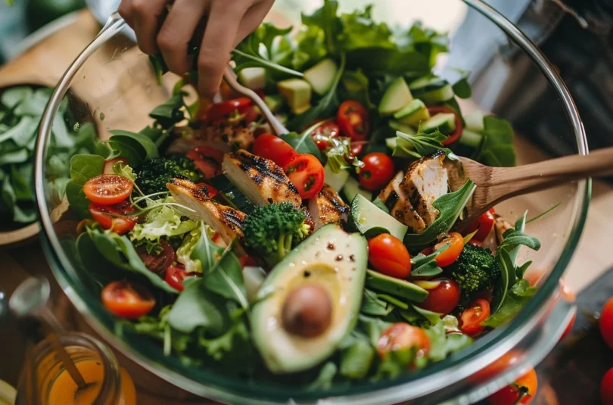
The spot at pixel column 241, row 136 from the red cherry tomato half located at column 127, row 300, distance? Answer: 6.8 inches
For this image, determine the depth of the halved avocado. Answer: 16.1 inches
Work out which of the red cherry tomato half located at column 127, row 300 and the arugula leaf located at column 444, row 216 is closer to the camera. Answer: the red cherry tomato half
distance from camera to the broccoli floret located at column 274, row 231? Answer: 16.8 inches
